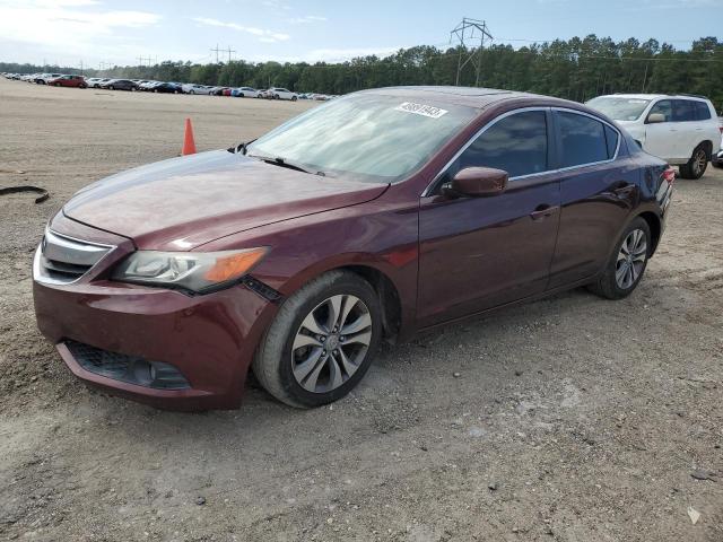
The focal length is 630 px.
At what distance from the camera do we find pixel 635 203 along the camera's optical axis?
203 inches

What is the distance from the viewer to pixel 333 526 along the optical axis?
2.57 meters

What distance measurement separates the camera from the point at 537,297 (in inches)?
179

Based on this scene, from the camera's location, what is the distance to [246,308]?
288 centimetres

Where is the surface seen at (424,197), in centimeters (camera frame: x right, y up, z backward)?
(35, 42, -357)

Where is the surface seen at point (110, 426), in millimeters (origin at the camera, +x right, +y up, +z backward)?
(-1237, -764, -3117)

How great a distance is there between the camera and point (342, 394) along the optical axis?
3.46 m

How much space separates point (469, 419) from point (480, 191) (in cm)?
126

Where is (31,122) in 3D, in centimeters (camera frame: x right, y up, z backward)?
(-918, 413, -1759)

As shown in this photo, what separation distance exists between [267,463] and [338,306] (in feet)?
2.78

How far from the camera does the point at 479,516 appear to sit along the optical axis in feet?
8.84

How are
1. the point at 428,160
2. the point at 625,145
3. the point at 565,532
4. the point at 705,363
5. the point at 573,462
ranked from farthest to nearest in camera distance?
the point at 625,145, the point at 705,363, the point at 428,160, the point at 573,462, the point at 565,532

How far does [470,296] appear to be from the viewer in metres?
3.94

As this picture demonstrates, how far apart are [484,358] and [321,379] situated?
1297 mm

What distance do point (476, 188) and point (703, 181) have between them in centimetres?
1286

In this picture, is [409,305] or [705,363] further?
[705,363]

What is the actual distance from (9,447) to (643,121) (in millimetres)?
12672

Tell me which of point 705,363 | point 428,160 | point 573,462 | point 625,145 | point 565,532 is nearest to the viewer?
point 565,532

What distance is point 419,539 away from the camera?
2537mm

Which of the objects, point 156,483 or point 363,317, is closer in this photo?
point 156,483

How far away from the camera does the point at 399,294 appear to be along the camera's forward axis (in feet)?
11.5

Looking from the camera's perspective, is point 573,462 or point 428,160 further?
point 428,160

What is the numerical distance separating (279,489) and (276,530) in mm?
257
